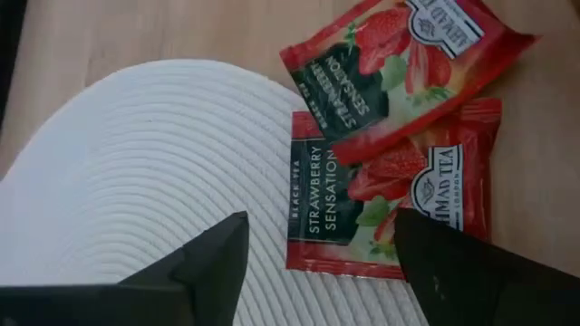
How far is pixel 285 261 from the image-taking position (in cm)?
12.3

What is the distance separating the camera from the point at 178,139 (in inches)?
6.27

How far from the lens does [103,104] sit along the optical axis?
193mm

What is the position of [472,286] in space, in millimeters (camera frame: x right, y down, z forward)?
(41, 28, 66)

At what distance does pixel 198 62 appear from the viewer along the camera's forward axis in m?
0.16

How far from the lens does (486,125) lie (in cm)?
9.6

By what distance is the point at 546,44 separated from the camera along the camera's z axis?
0.10 metres

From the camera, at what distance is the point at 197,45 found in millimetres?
169

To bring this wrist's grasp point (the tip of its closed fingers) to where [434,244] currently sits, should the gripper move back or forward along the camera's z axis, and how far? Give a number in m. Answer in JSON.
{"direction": "back", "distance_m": 0.029}

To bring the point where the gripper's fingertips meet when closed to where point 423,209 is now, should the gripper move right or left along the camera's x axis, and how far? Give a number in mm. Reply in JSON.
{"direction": "right", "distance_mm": 34}

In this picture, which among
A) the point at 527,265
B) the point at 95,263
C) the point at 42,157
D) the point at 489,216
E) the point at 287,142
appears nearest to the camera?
the point at 527,265

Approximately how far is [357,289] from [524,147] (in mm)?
75

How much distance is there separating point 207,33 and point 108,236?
0.430ft

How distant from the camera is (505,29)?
0.312 feet

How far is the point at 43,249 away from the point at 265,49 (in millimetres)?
195

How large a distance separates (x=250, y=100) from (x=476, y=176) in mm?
100

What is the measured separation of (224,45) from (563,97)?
5.83 inches

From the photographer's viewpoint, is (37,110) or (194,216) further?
(37,110)

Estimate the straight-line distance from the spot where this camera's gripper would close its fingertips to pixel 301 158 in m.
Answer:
0.03

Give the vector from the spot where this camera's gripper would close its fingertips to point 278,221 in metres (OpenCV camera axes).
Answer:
(-0.016, 0.005, 0.017)

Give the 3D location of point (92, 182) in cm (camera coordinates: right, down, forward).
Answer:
(-12.6, 1.0, 18.4)

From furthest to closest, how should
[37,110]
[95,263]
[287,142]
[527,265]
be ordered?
[37,110], [95,263], [287,142], [527,265]

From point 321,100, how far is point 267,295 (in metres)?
0.08

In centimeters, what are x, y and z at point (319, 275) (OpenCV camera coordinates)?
(1.1, 4.3, 11.6)

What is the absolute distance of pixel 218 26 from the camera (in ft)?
0.54

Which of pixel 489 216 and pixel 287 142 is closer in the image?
pixel 489 216

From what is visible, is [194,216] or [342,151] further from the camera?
[194,216]
